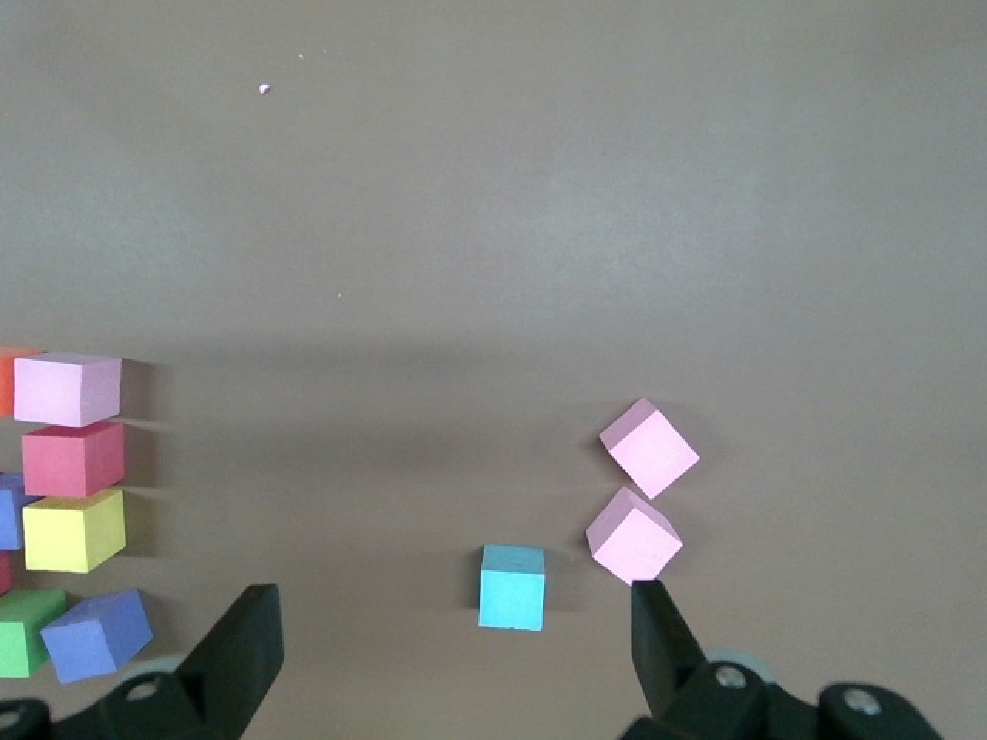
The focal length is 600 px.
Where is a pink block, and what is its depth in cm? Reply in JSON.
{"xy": [642, 440], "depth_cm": 53.9}
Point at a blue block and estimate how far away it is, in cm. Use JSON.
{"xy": [512, 574], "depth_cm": 56.6}
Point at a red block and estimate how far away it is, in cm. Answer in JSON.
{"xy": [70, 463], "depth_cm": 55.5}
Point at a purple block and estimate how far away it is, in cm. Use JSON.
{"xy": [67, 389], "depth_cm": 54.4}
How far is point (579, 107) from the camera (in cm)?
55.4
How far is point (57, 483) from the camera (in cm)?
55.8
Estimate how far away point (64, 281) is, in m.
0.590
